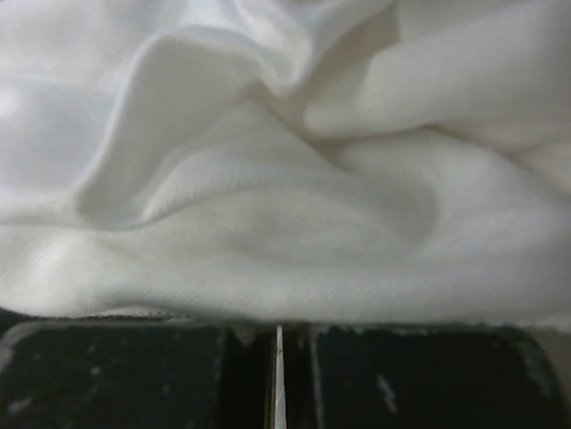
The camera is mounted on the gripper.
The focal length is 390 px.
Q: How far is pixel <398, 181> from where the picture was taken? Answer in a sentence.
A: In this image, the depth of pixel <398, 181> is roughly 0.045 m.
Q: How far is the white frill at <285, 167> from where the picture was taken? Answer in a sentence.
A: In this image, the depth of the white frill at <285, 167> is roughly 0.043 m.
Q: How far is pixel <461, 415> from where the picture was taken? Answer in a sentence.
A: In this image, the depth of pixel <461, 415> is roughly 0.026 m.
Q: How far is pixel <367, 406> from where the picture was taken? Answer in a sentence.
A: In this image, the depth of pixel <367, 406> is roughly 0.027 m.
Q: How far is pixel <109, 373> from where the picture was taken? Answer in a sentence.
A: In this image, the depth of pixel <109, 373> is roughly 0.031 m.
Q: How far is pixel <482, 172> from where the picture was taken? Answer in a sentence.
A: In this image, the depth of pixel <482, 172> is roughly 0.043 m.
